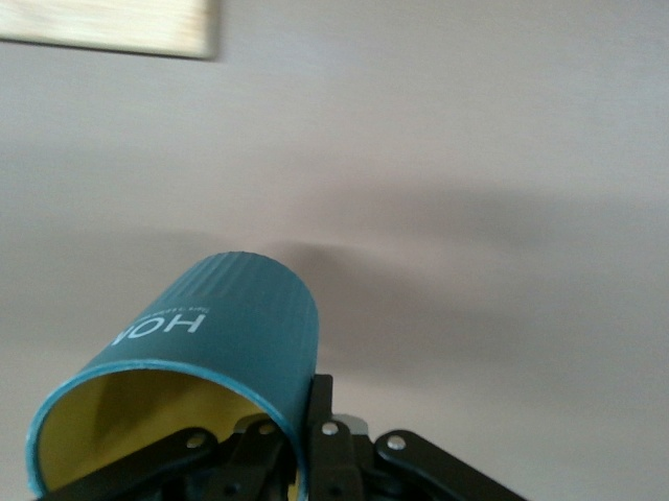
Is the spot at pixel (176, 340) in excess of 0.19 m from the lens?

No

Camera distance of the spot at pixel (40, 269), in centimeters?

27.7 cm

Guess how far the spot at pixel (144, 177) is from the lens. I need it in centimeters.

25.5 cm

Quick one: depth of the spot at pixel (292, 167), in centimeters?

25.0 cm

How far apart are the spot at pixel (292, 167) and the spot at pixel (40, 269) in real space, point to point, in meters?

0.191 m

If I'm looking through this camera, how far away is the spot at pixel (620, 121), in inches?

9.2 in

